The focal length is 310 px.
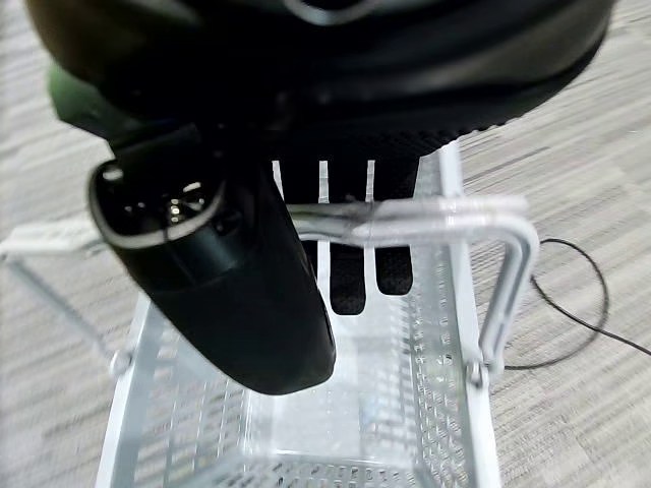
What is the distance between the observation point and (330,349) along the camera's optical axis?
9.2 cm

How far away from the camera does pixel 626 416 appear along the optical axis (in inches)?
20.40

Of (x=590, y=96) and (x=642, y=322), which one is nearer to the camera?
(x=642, y=322)

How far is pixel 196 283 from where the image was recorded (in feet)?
0.185

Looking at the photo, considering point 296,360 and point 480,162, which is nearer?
point 296,360

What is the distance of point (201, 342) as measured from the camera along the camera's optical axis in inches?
2.66

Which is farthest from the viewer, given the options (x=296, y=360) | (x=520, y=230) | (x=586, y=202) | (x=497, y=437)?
(x=586, y=202)

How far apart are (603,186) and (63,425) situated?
124.0 centimetres

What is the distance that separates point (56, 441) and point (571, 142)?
1.293 m

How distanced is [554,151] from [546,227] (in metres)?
0.230

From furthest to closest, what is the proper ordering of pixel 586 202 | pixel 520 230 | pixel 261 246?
pixel 586 202, pixel 520 230, pixel 261 246

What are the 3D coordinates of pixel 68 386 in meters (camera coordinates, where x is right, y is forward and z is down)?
(-0.495, 0.590, 0.257)

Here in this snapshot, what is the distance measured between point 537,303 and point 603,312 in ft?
0.394

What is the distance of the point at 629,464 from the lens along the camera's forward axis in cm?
48.9

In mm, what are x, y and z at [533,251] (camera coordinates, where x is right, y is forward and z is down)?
(93, 137, -1)

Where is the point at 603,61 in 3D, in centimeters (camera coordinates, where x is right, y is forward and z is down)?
(84.0, 90.7, -58.1)

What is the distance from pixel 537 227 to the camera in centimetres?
67.6

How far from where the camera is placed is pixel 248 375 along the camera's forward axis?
8.0 centimetres

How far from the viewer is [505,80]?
51 millimetres

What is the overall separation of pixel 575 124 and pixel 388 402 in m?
0.867

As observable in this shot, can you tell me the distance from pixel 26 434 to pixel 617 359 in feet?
3.602

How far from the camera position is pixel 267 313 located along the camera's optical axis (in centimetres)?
6.8

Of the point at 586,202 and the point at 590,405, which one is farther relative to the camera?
the point at 586,202
